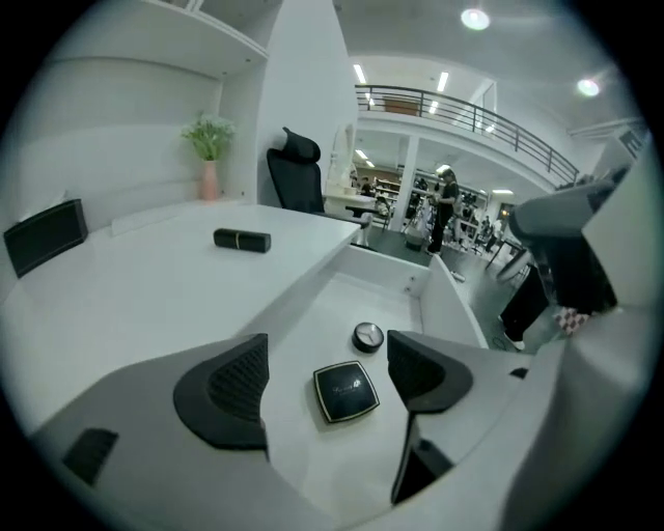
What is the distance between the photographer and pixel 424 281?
1.110 feet

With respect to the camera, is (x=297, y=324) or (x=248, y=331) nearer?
(x=248, y=331)

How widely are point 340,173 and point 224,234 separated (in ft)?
6.055

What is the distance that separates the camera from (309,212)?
974 millimetres

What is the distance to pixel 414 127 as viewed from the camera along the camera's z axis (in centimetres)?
276.0

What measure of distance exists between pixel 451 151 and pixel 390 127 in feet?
5.690

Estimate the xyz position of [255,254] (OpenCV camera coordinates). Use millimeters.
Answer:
(-88, -8, 175)

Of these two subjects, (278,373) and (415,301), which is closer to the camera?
(278,373)

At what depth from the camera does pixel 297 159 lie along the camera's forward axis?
81.7 centimetres

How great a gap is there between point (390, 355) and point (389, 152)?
4.927m

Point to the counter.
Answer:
(135, 301)

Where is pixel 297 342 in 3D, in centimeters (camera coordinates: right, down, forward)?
(-4.9, 12.4, 21.8)

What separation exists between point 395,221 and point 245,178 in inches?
156.15

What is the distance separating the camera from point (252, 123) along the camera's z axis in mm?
369

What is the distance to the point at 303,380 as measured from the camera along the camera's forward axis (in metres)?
0.168

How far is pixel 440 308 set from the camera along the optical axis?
0.228 m

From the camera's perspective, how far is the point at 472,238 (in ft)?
11.201

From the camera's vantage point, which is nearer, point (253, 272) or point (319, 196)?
point (253, 272)

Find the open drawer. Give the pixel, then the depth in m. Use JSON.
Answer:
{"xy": [375, 260], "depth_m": 0.371}
